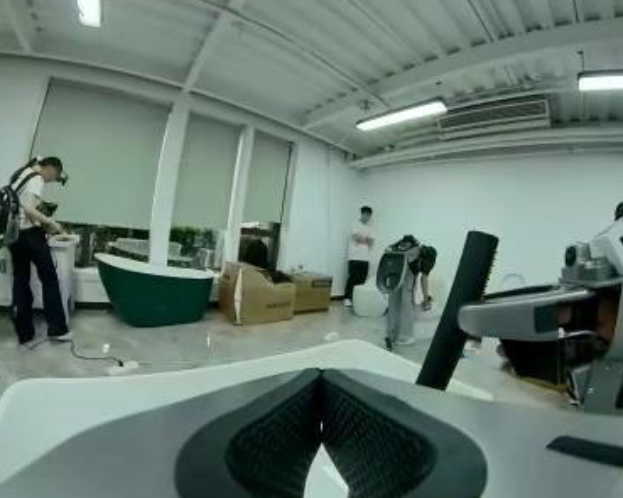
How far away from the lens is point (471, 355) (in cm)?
234.9

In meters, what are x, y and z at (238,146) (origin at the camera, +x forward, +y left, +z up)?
(3.264, 0.992, 1.405)

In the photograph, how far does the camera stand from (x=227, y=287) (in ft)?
9.202

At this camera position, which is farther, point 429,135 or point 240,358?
point 429,135

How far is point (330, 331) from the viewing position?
110.58 inches

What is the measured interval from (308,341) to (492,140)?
9.850 ft

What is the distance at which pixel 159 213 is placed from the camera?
2.739 metres

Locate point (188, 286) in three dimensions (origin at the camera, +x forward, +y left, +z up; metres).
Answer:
(2.383, 1.225, -0.371)

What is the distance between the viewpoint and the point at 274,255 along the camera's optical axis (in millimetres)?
3801

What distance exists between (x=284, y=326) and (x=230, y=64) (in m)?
2.957

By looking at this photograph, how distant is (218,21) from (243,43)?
1.602 ft

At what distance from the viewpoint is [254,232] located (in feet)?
11.654

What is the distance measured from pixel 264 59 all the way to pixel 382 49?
1173 mm

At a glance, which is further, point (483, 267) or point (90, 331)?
point (90, 331)

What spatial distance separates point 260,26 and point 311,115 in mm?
1759

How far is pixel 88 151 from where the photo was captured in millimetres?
2152

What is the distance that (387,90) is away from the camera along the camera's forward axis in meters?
2.285

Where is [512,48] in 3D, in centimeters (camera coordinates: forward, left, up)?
(132.3, -153.2, 154.1)

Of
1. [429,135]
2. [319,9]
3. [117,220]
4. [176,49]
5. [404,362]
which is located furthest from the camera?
[429,135]

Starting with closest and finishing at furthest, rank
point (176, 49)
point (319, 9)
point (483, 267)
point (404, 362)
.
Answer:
point (483, 267) → point (404, 362) → point (319, 9) → point (176, 49)

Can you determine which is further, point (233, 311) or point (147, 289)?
point (233, 311)

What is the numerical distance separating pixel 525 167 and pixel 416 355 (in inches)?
101.25

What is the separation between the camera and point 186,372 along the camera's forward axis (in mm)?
738
